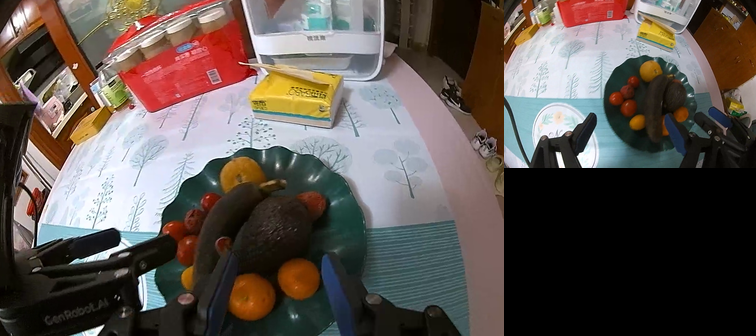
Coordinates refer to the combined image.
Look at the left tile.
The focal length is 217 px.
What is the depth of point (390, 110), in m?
0.313
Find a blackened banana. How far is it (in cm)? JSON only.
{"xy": [223, 219], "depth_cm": 19.0}
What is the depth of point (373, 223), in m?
0.226
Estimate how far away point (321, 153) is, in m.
0.287
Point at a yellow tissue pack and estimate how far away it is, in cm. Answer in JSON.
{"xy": [295, 98], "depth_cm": 28.6}
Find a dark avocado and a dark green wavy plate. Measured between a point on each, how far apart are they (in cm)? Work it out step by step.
Dark avocado: at (273, 233), depth: about 18.0 cm
Dark green wavy plate: at (352, 229), depth: about 20.4 cm
Gap across the image: about 7.6 cm
Depth gap = 20.4 - 18.0 = 2.4 cm
Straight-line distance = sqrt(gap across the image^2 + depth gap^2) = sqrt(7.6^2 + 2.4^2) = 8.0 cm
